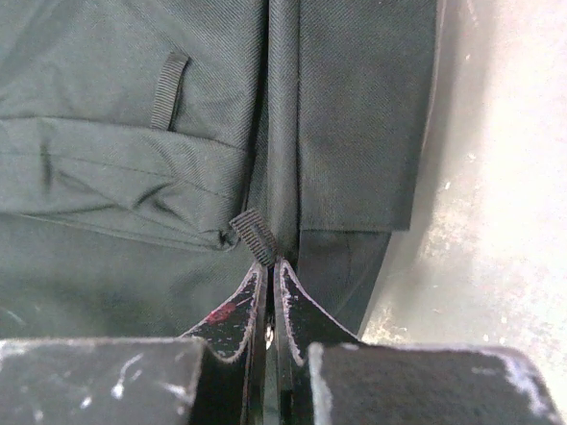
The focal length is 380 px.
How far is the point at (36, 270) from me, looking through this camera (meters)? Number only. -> 0.243
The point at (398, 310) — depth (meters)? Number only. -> 0.210
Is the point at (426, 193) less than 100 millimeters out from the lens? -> Nope.
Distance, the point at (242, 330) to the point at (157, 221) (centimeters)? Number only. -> 13.6
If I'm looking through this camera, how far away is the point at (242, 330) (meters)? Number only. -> 0.082
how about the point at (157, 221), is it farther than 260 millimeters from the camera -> Nope.
